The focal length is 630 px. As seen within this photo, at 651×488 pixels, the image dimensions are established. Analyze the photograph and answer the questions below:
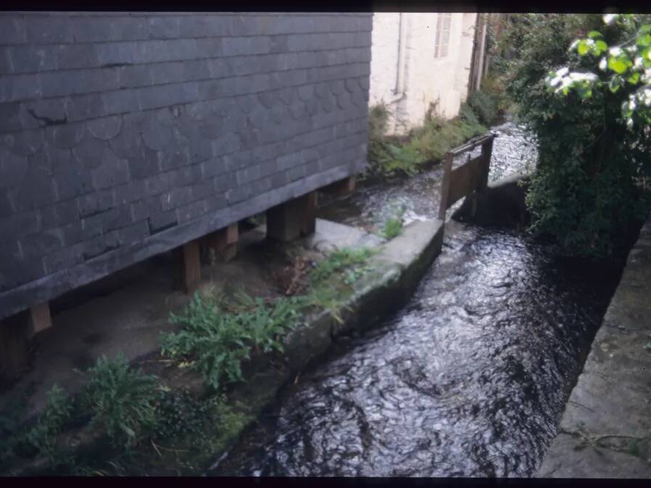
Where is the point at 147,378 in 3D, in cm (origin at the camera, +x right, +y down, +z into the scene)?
(-122, 92, 434)

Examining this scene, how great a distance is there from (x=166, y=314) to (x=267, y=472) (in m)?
1.65

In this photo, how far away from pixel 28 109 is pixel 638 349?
4.36 meters

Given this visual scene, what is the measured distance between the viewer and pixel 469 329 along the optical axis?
629cm

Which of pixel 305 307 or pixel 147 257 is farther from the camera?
pixel 305 307

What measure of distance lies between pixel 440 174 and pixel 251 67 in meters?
7.02

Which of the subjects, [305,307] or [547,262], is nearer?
[305,307]

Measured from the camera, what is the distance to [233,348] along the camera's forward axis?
4967 millimetres

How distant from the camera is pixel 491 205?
9.48 meters

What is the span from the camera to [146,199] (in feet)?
14.5

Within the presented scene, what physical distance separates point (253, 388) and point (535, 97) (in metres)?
5.17

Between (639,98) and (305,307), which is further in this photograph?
(305,307)

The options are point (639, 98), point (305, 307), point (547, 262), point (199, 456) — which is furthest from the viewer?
point (547, 262)

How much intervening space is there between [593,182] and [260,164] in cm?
458

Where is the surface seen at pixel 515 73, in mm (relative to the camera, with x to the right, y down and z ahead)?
(2450, -2199, 8024)

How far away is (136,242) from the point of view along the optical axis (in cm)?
444

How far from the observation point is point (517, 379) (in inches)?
216

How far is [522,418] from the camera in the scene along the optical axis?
4.99 metres

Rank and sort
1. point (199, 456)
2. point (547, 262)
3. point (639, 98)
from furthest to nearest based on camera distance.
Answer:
point (547, 262)
point (199, 456)
point (639, 98)

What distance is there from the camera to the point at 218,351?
482 cm

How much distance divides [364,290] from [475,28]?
32.2 feet

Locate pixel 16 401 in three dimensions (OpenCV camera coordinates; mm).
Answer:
(-1980, 1009, 4062)

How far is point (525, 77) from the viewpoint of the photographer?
789cm
